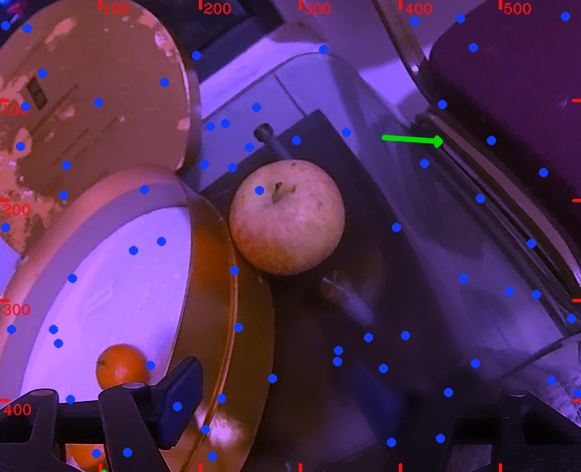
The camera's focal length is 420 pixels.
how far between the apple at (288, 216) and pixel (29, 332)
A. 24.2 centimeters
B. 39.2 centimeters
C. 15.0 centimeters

B.

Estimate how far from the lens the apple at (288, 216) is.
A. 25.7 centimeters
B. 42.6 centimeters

A.

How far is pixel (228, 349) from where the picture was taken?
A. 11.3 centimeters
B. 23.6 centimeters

B.

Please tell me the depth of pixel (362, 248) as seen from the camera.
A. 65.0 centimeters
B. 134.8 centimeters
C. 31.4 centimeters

C.

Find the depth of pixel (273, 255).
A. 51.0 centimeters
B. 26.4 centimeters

B.

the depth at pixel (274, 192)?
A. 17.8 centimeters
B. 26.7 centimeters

B.

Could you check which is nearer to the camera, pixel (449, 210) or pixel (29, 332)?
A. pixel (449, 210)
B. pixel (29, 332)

A.

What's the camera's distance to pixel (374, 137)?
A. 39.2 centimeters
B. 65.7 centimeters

A.

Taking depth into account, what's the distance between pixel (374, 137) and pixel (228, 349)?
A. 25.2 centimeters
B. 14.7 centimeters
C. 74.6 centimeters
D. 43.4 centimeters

A.

